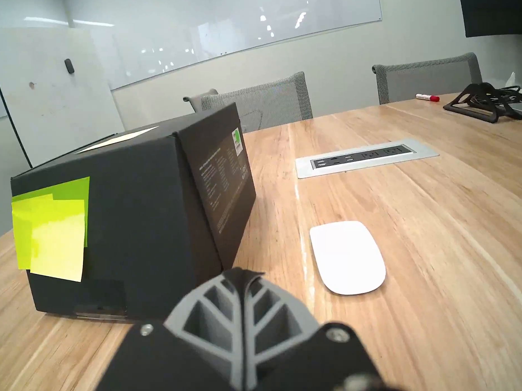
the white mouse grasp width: 60 mm
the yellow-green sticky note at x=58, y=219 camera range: 249 mm
